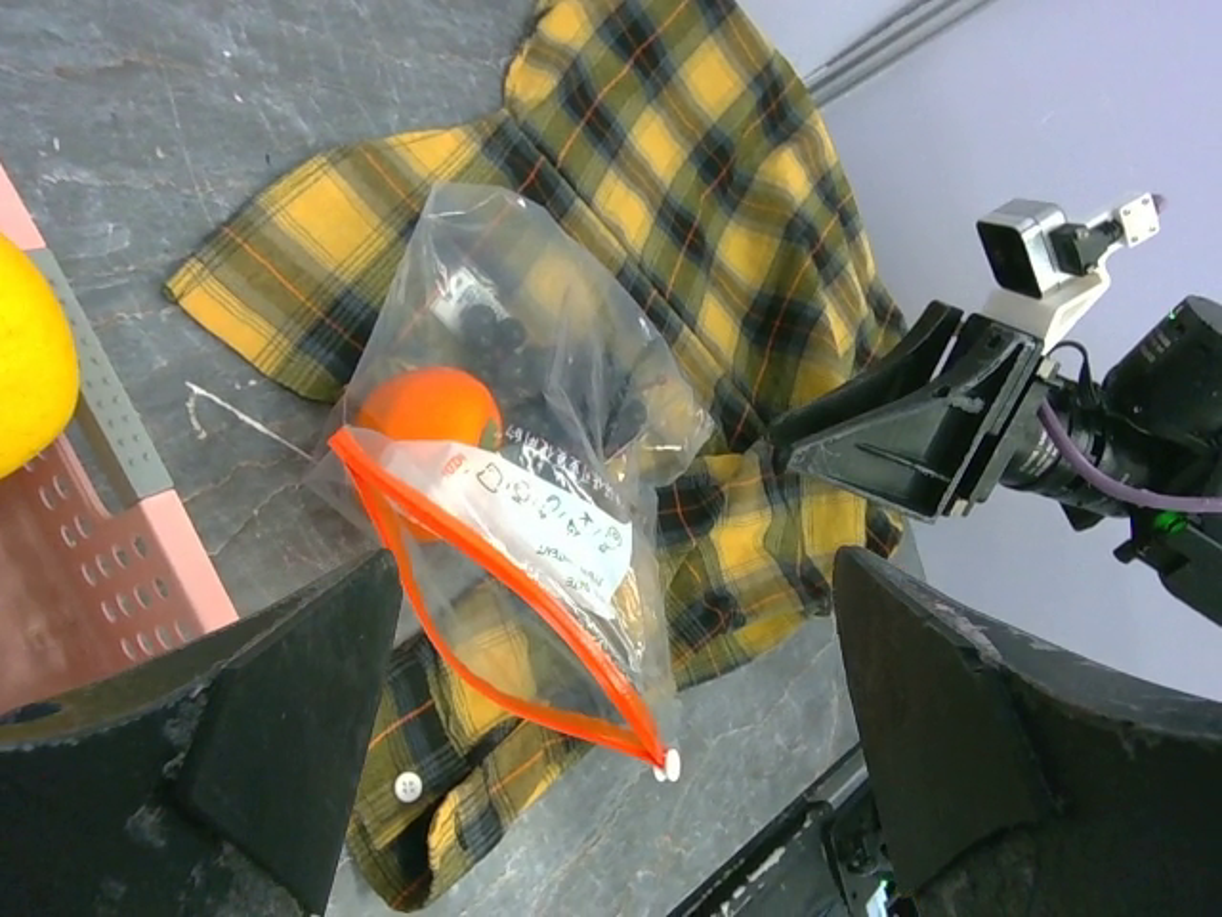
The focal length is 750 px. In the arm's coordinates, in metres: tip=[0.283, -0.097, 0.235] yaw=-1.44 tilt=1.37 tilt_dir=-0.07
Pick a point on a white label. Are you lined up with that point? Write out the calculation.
White label: pixel (554, 533)
Going straight down, the gripper lands at: (212, 665)
Error right in the picture ≈ 0.096 m
Error up in the picture ≈ 0.055 m
Picture right, in the arm's axes = (cos(yaw), sin(yaw)) = (cos(-1.44), sin(-1.44)) = (0.130, -0.991)
Picture up, in the arm's axes = (-sin(yaw), cos(yaw)) = (0.991, 0.130)
Move = error right · picture right + error up · picture up = 0.096 · (0.130, -0.991) + 0.055 · (0.991, 0.130) = (0.067, -0.088) m
Goal = tip + move = (0.283, -0.097) + (0.067, -0.088) = (0.350, -0.185) m
Distance to move = √(0.067² + (-0.088)²) = 0.111 m
Lined up (within 0.02 m)? 0.111 ≥ 0.02, so no
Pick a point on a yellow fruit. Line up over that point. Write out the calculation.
Yellow fruit: pixel (41, 383)
Going straight down, the gripper lands at: (212, 665)
Error right in the picture ≈ -0.089 m
Error up in the picture ≈ 0.048 m
Picture right, in the arm's axes = (cos(yaw), sin(yaw)) = (cos(-1.44), sin(-1.44)) = (0.130, -0.991)
Picture up, in the arm's axes = (-sin(yaw), cos(yaw)) = (0.991, 0.130)
Move = error right · picture right + error up · picture up = -0.089 · (0.130, -0.991) + 0.048 · (0.991, 0.130) = (0.036, 0.094) m
Goal = tip + move = (0.283, -0.097) + (0.036, 0.094) = (0.319, -0.003) m
Distance to move = √(0.036² + 0.094²) = 0.101 m
Lined up before moving (within 0.02 m)? 0.101 ≥ 0.02, so no
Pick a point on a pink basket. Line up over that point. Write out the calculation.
Pink basket: pixel (104, 593)
Going straight down, the gripper lands at: (212, 665)
Error right in the picture ≈ -0.049 m
Error up in the picture ≈ 0.016 m
Picture right, in the arm's axes = (cos(yaw), sin(yaw)) = (cos(-1.44), sin(-1.44)) = (0.130, -0.991)
Picture up, in the arm's axes = (-sin(yaw), cos(yaw)) = (0.991, 0.130)
Move = error right · picture right + error up · picture up = -0.049 · (0.130, -0.991) + 0.016 · (0.991, 0.130) = (0.009, 0.051) m
Goal = tip + move = (0.283, -0.097) + (0.009, 0.051) = (0.292, -0.046) m
Distance to move = √(0.009² + 0.051²) = 0.052 m
Lined up before moving (within 0.02 m)? 0.052 ≥ 0.02, so no
